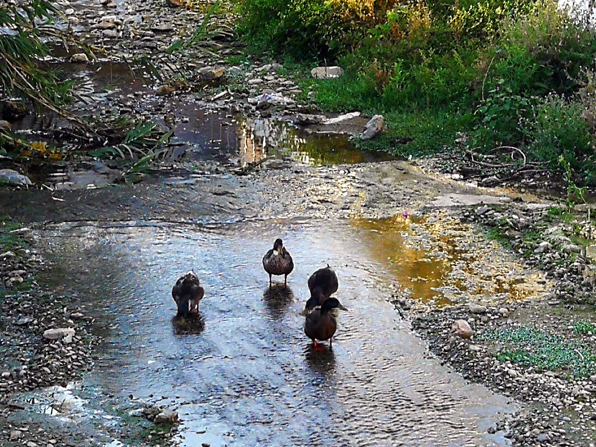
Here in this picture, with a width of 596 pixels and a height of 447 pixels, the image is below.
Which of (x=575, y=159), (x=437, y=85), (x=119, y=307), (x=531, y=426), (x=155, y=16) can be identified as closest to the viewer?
(x=531, y=426)

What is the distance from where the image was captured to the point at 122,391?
643 centimetres

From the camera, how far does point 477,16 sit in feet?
47.6

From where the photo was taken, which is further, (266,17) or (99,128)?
(266,17)

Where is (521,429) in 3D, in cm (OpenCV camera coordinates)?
(144, 133, 601)

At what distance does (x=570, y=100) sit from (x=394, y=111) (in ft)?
8.41

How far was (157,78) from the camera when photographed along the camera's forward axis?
14751 mm

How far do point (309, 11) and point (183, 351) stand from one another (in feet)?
32.6

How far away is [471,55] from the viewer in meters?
13.7

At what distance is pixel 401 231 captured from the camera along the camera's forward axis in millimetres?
9561

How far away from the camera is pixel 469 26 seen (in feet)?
48.1

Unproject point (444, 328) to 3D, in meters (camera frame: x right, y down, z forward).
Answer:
(1.16, 0.83, 7.38)

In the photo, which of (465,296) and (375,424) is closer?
(375,424)

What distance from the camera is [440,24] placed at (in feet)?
47.7

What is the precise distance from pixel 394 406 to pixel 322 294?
5.11 feet

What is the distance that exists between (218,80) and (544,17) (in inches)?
224

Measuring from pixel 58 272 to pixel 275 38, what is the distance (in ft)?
30.8

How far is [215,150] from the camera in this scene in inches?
486

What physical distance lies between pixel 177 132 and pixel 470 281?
237 inches

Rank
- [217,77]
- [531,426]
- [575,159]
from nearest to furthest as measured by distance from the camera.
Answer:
[531,426] < [575,159] < [217,77]

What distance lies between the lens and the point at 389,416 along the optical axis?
6220 millimetres

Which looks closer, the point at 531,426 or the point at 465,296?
the point at 531,426

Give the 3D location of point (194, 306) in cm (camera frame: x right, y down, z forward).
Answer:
(-85, 68, 759)
